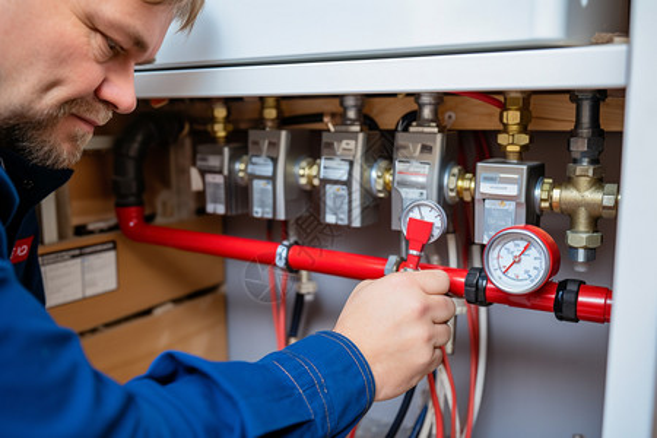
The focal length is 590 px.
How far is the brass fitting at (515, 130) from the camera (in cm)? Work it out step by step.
Edges: (515, 91), (513, 160)
Real size ≈ 8.0 cm
Size in pixels = sqrt((515 - 513)^2 + (160 - 91)^2) = 69 px
Distance = focal length * real size / size in pixels = 590 * 8.0 / 69 = 68.4 cm
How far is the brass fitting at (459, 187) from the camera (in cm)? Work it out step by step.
Edges: (453, 164), (453, 204)
Real size ≈ 4.8 cm
Size in pixels = 204 - 164 = 40 px
Distance = focal length * real size / size in pixels = 590 * 4.8 / 40 = 70.8 cm
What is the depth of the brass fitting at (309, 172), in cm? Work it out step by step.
Edges: (307, 157), (307, 190)
Real size ≈ 4.7 cm
Size in pixels = 190 - 157 = 33 px
Distance = focal length * real size / size in pixels = 590 * 4.7 / 33 = 84.0 cm
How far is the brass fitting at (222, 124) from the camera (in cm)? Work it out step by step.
Edges: (221, 99), (220, 144)
Real size ≈ 7.1 cm
Size in pixels = sqrt((221 - 220)^2 + (144 - 99)^2) = 45 px
Distance = focal length * real size / size in pixels = 590 * 7.1 / 45 = 93.1 cm
